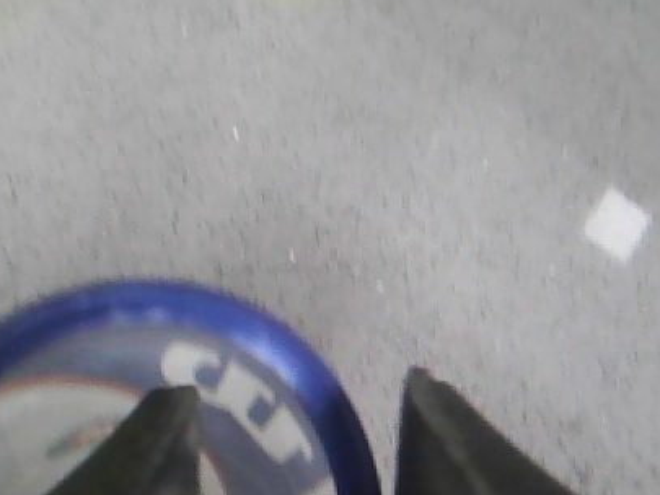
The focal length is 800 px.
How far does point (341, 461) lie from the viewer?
0.13 m

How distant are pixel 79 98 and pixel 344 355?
0.582 feet

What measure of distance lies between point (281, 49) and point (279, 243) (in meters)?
0.11

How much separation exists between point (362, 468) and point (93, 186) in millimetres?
268

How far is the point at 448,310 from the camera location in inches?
15.20

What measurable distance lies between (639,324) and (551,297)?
0.155ft

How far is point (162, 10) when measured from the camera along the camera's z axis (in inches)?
16.35

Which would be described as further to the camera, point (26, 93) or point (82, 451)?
point (26, 93)

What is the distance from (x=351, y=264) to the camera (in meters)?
0.38

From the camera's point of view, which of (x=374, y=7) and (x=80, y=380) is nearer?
(x=80, y=380)

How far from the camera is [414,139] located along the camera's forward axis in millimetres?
422

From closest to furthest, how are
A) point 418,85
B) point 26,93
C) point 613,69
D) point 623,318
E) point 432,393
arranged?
point 432,393 < point 26,93 < point 623,318 < point 418,85 < point 613,69

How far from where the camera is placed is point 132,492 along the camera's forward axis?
3.17 inches

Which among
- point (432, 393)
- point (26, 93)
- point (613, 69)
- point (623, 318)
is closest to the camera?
point (432, 393)

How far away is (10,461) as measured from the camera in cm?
12.5

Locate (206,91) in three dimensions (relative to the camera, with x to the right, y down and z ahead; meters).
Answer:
(-0.063, -0.079, 0.402)

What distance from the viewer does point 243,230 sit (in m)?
0.38

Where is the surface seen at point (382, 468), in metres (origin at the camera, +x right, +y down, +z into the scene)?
(0.023, 0.096, 0.348)

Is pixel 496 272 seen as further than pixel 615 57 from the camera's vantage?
No

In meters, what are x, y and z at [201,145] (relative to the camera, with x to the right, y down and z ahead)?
(-0.063, -0.050, 0.389)

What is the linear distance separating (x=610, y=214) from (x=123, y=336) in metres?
0.35

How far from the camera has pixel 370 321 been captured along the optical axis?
37.4 cm

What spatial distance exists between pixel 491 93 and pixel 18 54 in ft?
0.81
